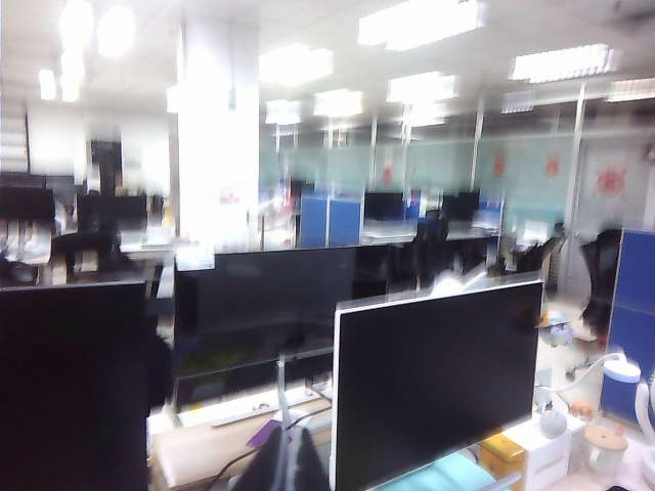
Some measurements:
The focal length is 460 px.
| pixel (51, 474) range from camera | 591 mm |
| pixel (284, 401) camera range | 1051 mm |
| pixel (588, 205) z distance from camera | 4771 mm |
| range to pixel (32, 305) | 558 mm |
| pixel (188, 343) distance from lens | 956 mm |
